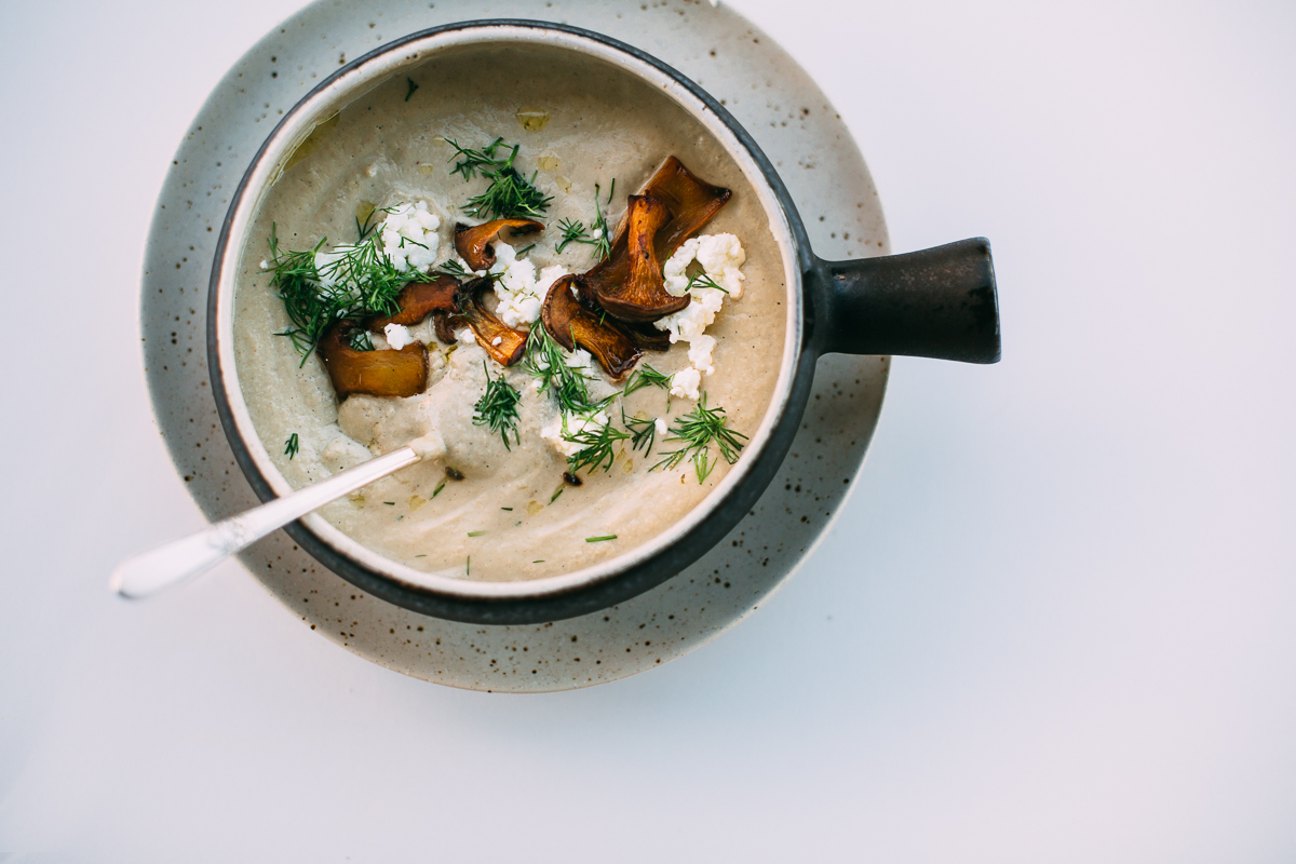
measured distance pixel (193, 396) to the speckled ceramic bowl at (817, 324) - 17.5 centimetres.
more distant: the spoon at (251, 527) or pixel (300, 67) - Pixel (300, 67).
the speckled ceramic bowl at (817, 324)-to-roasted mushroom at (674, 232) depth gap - 4.2 centimetres.
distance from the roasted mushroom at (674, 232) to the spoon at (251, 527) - 14.5 centimetres.
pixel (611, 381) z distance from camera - 30.2 centimetres.
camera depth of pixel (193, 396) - 28.3 centimetres.
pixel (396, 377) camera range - 29.7 centimetres.
